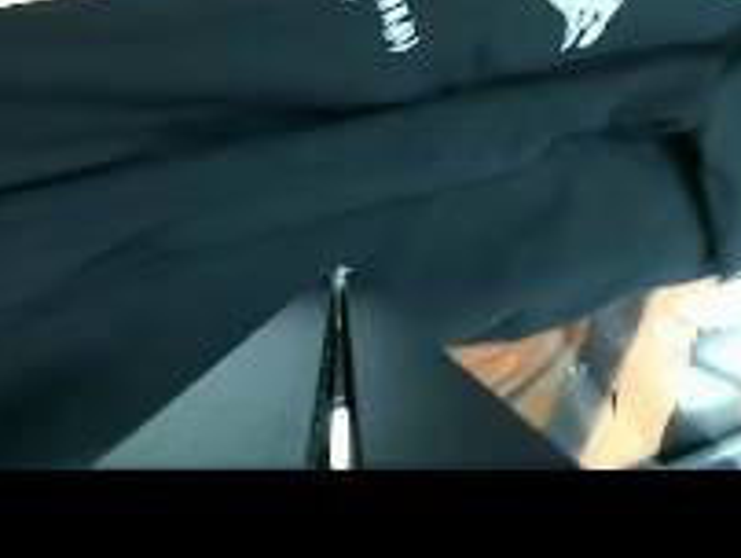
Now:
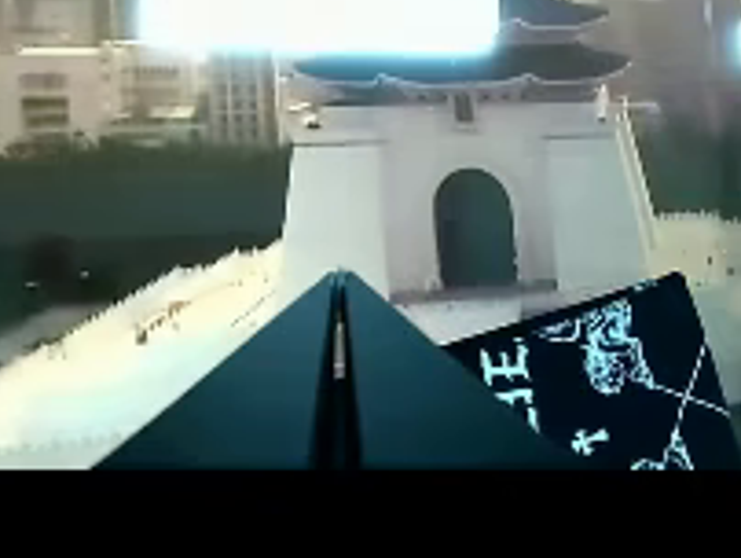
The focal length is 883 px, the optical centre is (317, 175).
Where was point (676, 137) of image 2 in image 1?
out of view
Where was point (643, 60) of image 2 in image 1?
out of view
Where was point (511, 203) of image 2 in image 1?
out of view
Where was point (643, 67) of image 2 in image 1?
out of view
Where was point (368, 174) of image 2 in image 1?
out of view
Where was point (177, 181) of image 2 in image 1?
out of view
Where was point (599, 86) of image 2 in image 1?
out of view
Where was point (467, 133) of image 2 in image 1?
out of view
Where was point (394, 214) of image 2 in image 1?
out of view
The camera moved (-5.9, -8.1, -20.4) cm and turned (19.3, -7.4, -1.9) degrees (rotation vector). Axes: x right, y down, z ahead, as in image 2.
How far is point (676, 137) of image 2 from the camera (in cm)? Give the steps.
In image 1: out of view, so can't triangulate
Depth by eye ≈ 54.7 cm
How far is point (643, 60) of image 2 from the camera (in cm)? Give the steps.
In image 1: out of view, so can't triangulate
Depth by eye ≈ 54.6 cm
